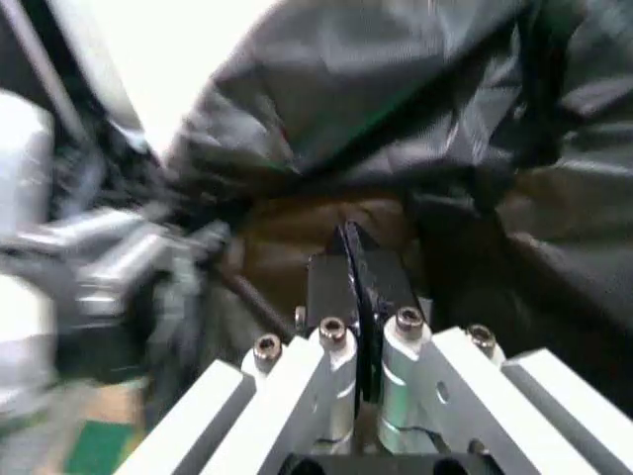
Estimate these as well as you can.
The surface at x=70, y=448 sits 0.562 m from the camera.
With the surface at x=158, y=87 set to zero depth, the surface at x=133, y=128 sits at 0.421 m.
The surface at x=171, y=42 sits 0.489 m from the camera.
The depth of the surface at x=57, y=137 is 0.909 m.
The distance from the camera to the surface at x=117, y=178 is 0.910 m.
distance from the surface at x=171, y=42 to the surface at x=70, y=448 is roughly 0.552 m
Relative to the camera, the surface at x=89, y=422 sits at a depth of 0.579 m.
